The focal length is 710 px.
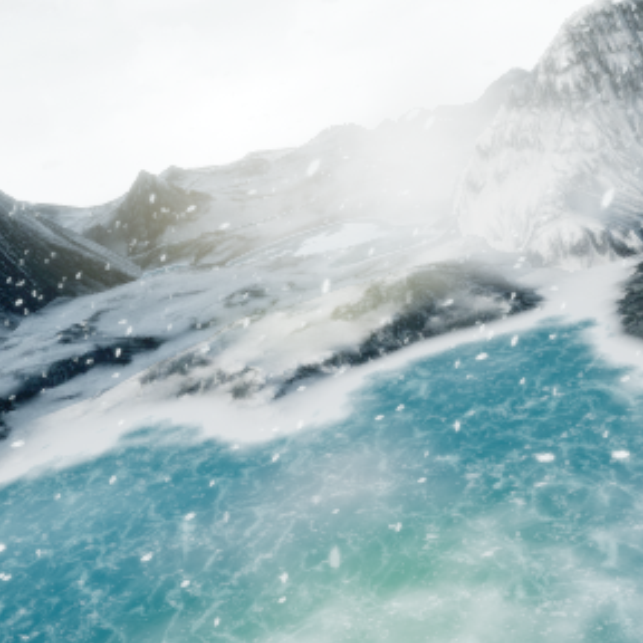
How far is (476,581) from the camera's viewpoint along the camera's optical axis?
20.9ft

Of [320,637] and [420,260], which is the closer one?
[320,637]

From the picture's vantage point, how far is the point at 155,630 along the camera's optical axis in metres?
7.00

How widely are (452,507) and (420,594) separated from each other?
55.7 inches

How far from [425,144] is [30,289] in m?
36.0

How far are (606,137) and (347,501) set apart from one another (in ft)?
39.8

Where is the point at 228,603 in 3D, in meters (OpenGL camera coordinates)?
(-0.96, -2.93, -7.10)

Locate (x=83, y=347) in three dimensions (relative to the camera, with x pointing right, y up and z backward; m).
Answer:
(-5.69, -0.69, -17.13)

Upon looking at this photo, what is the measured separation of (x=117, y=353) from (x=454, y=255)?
27.3 ft

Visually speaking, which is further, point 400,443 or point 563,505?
point 400,443

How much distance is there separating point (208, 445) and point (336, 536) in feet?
12.3

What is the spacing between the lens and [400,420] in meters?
10.1

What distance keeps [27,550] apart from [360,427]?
4915 mm

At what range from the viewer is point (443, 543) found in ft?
23.2

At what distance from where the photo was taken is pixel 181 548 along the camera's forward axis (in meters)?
8.47

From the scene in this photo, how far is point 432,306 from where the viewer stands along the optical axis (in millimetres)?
13249

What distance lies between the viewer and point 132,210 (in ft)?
136

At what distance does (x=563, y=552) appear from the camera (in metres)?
6.43

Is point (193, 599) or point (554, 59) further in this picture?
point (554, 59)

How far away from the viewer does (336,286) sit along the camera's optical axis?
1796cm

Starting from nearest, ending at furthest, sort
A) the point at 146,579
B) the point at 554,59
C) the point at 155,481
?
the point at 146,579 < the point at 155,481 < the point at 554,59

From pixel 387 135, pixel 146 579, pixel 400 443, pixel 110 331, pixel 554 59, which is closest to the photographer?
pixel 146 579

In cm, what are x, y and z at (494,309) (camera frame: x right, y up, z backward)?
(306, 15, -1272)
